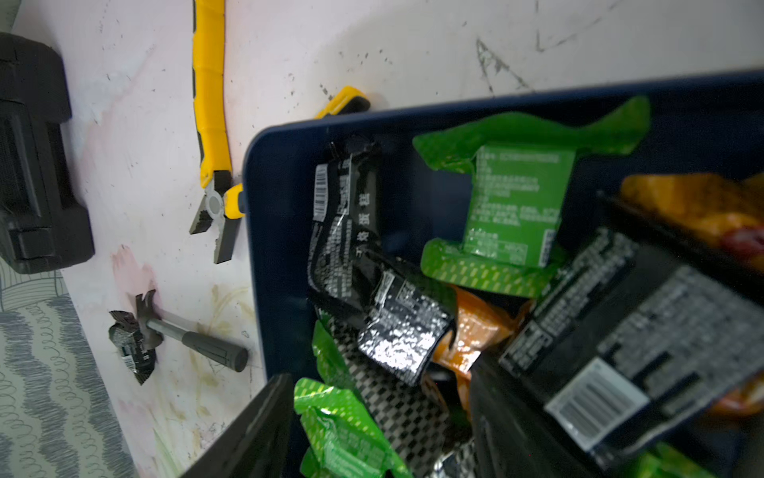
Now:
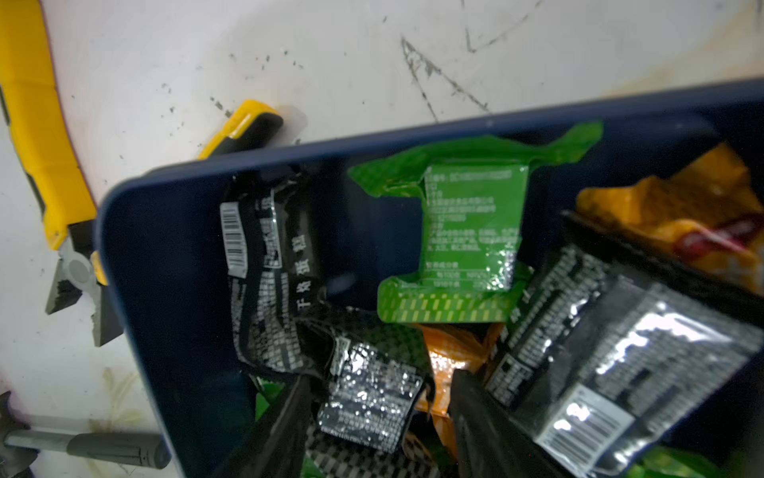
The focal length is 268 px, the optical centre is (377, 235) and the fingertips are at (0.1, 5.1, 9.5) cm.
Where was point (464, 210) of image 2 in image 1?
[509, 186]
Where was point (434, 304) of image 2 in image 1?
[472, 271]
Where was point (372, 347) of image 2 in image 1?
[411, 285]
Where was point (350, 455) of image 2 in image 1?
[377, 375]
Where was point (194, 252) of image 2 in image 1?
[293, 197]
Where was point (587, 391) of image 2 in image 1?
[603, 366]
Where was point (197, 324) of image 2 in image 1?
[287, 250]
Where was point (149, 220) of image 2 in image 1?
[271, 163]
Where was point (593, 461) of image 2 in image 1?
[601, 436]
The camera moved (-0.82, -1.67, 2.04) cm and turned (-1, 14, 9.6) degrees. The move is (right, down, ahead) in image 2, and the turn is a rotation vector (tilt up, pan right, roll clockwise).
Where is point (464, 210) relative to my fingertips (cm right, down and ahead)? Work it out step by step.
In image 1: (509, 186)
Lens distortion: small
With the camera's turn undone = (509, 186) rotated by (1, -14, -9.6) degrees = (426, 171)
Parallax in y = 171 − 210 = -39 px
Pixels from centre = 171 − 235 = -64 px
Depth = (focal length × move down − pixels from centre × move ahead) / parallax = (268 × (-1.67) − (-64) × 2.04) / (-39) = (-447.56 − (-130.56)) / (-39) = -317 / (-39) = 8.1 cm
Right of the camera = (x − centre x) × depth / focal length = (464 − 377) × 8.1 / 268 = 2.6 cm
Down from the camera = (y − centre y) × depth / focal length = (210 − 235) × 8.1 / 268 = -0.8 cm
From the fingertips = (right, down, depth) − fingertips = (2.6, -0.8, 8.1) − (0.1, 5.1, 9.5) = (2.5, -5.9, -1.4) cm
Between the fingers? no
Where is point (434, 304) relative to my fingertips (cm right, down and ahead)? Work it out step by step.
In image 1: (472, 271)
Lens distortion: small
With the camera's turn undone = (472, 271) rotated by (1, -14, -9.6) degrees = (407, 254)
Parallax in y = 254 − 304 = -50 px
Pixels from centre = 254 − 235 = 19 px
Depth = (focal length × move down − pixels from centre × move ahead) / parallax = (268 × (-1.67) − 19 × 2.04) / (-50) = (-447.56 − 38.76) / (-50) = -486.32 / (-50) = 9.7 cm
Right of the camera ≈ 2.1 cm
Down from the camera ≈ 2.3 cm
From the fingertips = (right, down, depth) − fingertips = (2.1, 2.3, 9.7) − (0.1, 5.1, 9.5) = (2.0, -2.8, 0.2) cm
Between the fingers? no
